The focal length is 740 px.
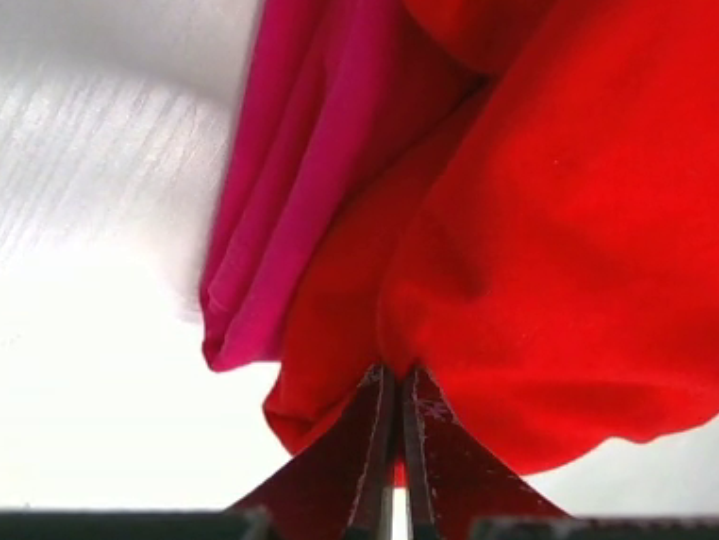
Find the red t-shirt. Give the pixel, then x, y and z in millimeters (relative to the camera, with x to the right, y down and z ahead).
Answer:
[704, 168], at (69, -20, 143)

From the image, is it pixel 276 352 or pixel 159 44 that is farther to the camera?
pixel 276 352

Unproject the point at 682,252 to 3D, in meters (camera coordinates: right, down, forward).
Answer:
(0.070, -0.004, 0.156)

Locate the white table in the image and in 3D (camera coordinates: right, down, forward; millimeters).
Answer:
(8, 112), at (-65, -29, 143)

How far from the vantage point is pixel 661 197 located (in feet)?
0.477

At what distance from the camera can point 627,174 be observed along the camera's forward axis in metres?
0.139

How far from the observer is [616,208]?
143 mm

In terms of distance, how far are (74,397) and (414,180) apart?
0.110m

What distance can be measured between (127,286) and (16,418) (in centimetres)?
5.0

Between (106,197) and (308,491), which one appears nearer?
(308,491)

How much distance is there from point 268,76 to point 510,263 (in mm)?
63

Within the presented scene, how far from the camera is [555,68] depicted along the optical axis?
12.5 centimetres

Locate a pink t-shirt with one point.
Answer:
[299,168]

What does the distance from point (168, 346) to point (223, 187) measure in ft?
0.171

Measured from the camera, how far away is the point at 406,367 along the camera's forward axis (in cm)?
14.4

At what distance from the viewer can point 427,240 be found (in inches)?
5.67

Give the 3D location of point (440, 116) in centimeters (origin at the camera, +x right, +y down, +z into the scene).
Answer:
(1.7, -3.2, 15.7)

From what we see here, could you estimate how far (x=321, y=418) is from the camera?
0.170m

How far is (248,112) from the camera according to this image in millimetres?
159

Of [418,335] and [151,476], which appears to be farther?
[151,476]
